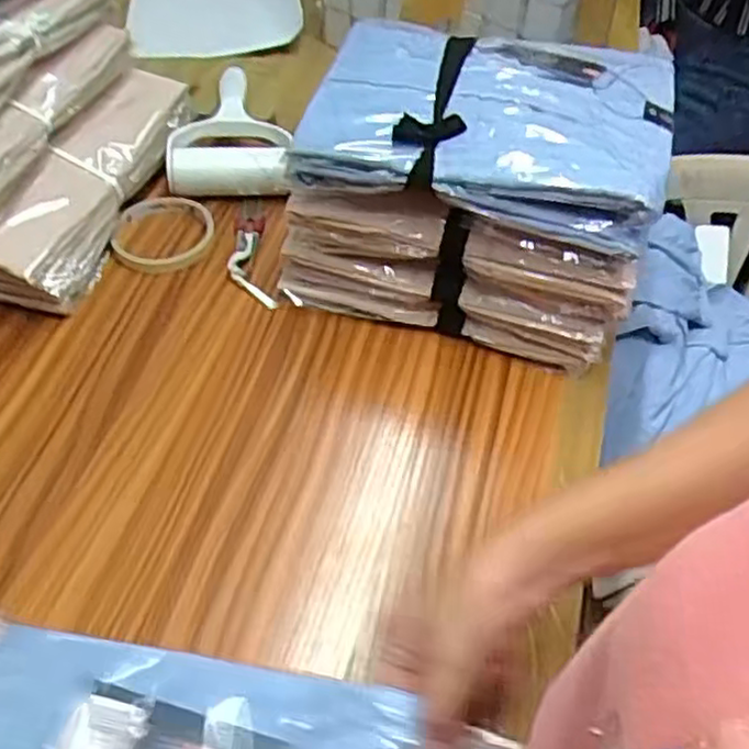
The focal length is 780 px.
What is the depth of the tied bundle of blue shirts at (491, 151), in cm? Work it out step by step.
Opposite edges: (318, 88), (669, 168)
Physical size ≈ 26.3 cm
Size in pixels = √((669 − 318)² + (168 − 88)²) = 360 px
Distance from the camera = focal length × physical size ÷ size in pixels = 780 × 26.3 ÷ 360 = 57.0 cm
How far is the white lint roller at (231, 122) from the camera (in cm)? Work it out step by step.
Opposite edges: (229, 67), (228, 196)
Physical size ≈ 11.9 cm
Size in pixels = √((229 − 228)² + (196 − 67)²) = 129 px
Distance from the camera = focal length × physical size ÷ size in pixels = 780 × 11.9 ÷ 129 = 72.0 cm
